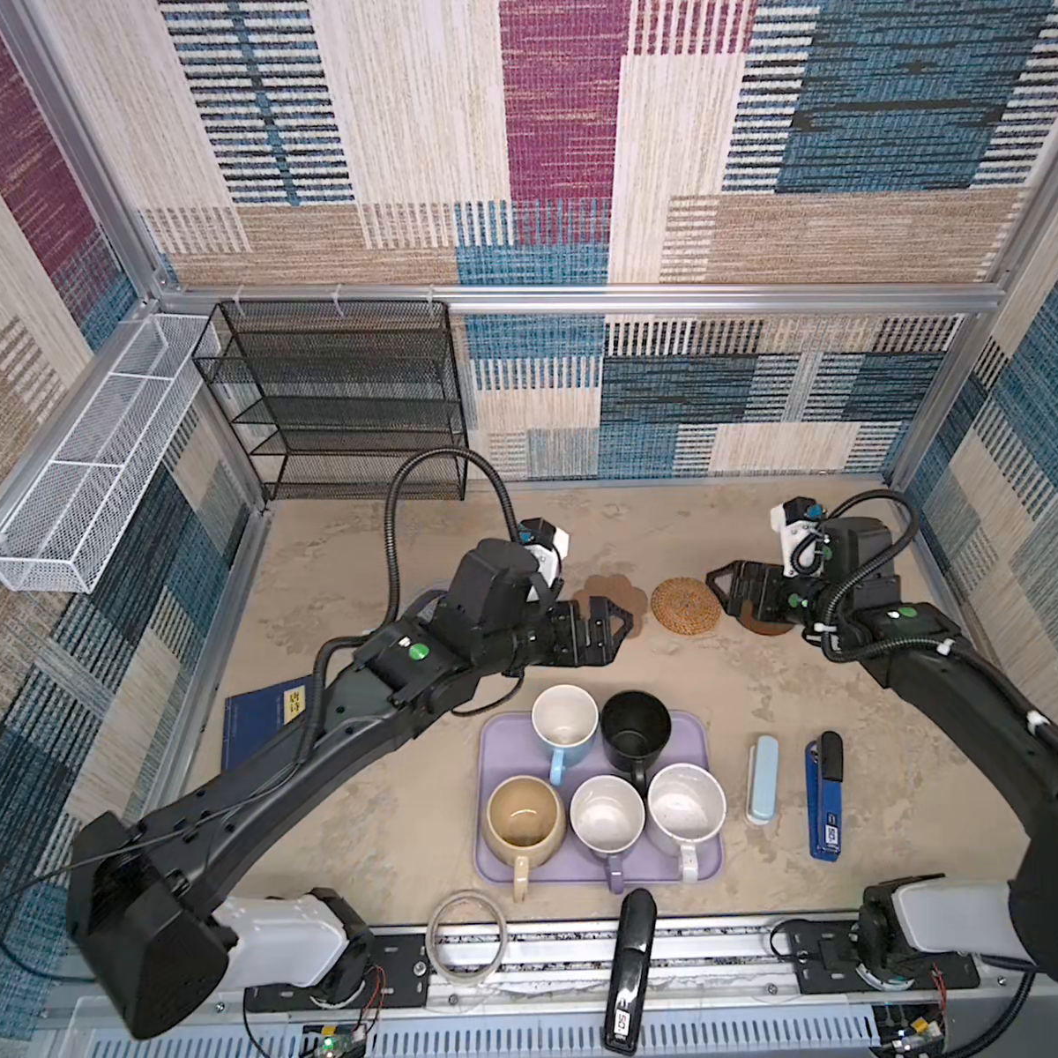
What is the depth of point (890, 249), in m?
0.931
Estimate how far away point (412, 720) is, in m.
0.512
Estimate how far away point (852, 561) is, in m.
0.663
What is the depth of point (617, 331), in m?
1.033
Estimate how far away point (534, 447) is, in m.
1.206
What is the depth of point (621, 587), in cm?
108.9
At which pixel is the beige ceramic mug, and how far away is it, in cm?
(525, 816), 85.0 cm
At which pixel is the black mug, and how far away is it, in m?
(636, 724), 0.872 m
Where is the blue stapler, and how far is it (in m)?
(825, 804), 0.855 m
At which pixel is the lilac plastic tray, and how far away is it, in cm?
(562, 797), 79.7 cm
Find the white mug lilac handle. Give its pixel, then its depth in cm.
(607, 812), 83.6 cm
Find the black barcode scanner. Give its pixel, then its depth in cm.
(636, 923), 72.9 cm
